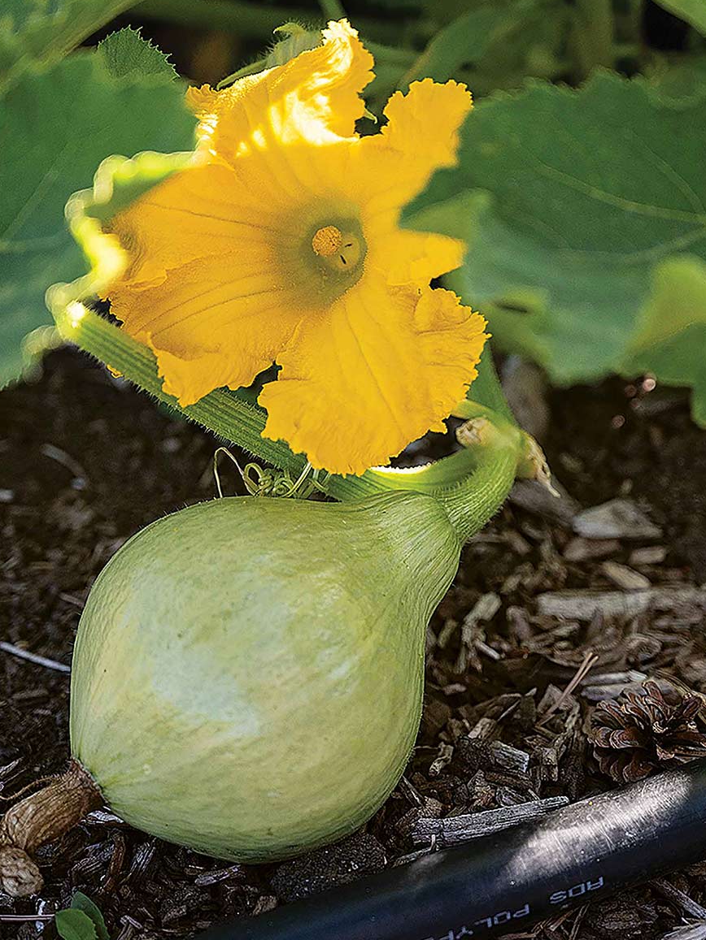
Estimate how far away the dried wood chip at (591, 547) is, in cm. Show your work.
Edge pixels: (566, 545), (619, 550)
Physical span ≈ 2.2 cm
Span in the image = sqrt((619 - 566)^2 + (550 - 545)^2) = 53 px
Focal length ≈ 2020 px
Distance = focal length * physical span / span in the image = 2020 * 2.2 / 53 = 83.8 cm
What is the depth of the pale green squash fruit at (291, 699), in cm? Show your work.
Edge pixels: (70, 677), (424, 677)
Physical span ≈ 11.2 cm
Span in the image = 424 - 70 = 354 px
Distance = focal length * physical span / span in the image = 2020 * 11.2 / 354 = 63.9 cm
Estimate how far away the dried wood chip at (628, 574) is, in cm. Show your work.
Edge pixels: (602, 563), (649, 589)
Physical span ≈ 2.2 cm
Span in the image = sqrt((649 - 602)^2 + (589 - 563)^2) = 54 px
Distance = focal length * physical span / span in the image = 2020 * 2.2 / 54 = 82.3 cm
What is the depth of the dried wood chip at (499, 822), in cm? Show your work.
Edge pixels: (410, 831), (566, 805)
Physical span ≈ 5.4 cm
Span in the image = sqrt((566 - 410)^2 + (831 - 805)^2) = 158 px
Distance = focal length * physical span / span in the image = 2020 * 5.4 / 158 = 69.0 cm
